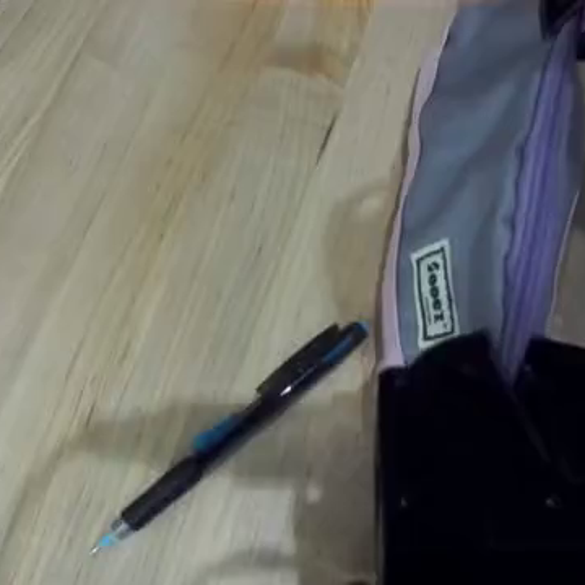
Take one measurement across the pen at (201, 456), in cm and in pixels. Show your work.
Actual size ≈ 14.6 cm
Edges: (91, 550), (359, 323)
Size in the image = √((359 − 91)² + (550 − 323)²) = 351 px
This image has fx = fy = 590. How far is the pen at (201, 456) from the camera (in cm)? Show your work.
Depth = focal length × actual size / size in the image = 590 × 14.6 / 351 = 24.5 cm
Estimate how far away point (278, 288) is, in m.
0.282
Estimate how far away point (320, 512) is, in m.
0.255
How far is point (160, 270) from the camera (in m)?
0.279
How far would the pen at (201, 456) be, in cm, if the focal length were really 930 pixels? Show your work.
Depth = focal length × actual size / size in the image = 930 × 14.6 / 351 = 38.7 cm
